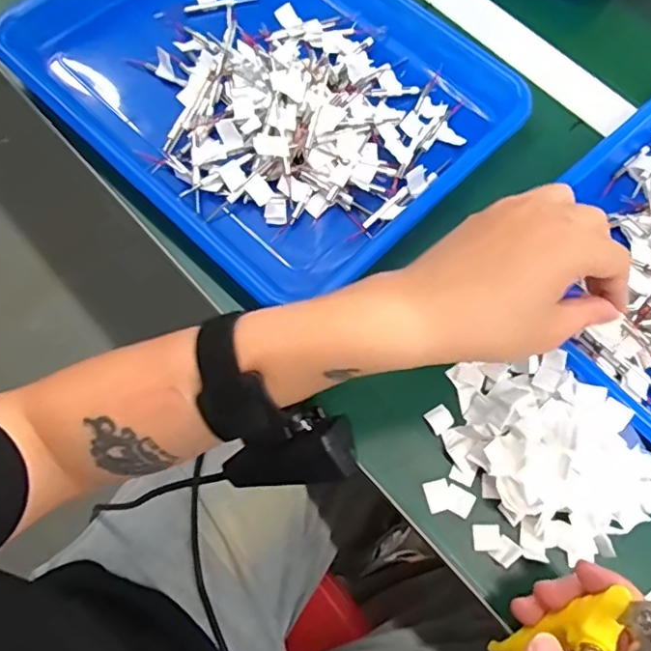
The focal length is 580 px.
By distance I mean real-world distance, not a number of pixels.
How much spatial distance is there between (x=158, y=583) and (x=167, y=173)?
30.6cm

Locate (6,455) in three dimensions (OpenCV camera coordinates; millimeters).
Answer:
(-142, 58, 276)

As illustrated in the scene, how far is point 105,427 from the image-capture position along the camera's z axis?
29.1 cm

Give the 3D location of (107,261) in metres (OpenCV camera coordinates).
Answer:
(-0.513, -0.155, 1.421)

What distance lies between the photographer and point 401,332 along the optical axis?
256 millimetres

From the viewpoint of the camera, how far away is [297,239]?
0.392 metres

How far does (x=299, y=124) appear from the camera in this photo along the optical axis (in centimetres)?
38.5

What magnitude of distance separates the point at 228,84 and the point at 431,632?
1.577 feet

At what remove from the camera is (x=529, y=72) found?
55.6 centimetres

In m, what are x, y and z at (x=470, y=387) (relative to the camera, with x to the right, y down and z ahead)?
(0.089, 0.038, 0.345)

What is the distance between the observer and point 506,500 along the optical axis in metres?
0.312

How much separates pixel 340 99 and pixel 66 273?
46.19 inches

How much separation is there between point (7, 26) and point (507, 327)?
0.424m

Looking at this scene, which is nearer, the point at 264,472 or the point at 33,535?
the point at 264,472

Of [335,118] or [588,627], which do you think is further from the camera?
[335,118]

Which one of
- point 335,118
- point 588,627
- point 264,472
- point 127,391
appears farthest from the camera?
point 335,118

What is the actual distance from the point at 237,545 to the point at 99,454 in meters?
0.225

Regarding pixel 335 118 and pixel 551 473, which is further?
pixel 335 118

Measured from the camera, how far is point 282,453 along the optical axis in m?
0.312

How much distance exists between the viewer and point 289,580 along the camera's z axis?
51.2cm

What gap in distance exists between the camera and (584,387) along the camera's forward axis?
1.046ft

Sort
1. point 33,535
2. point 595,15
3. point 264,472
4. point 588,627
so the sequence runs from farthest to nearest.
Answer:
point 595,15 → point 33,535 → point 264,472 → point 588,627
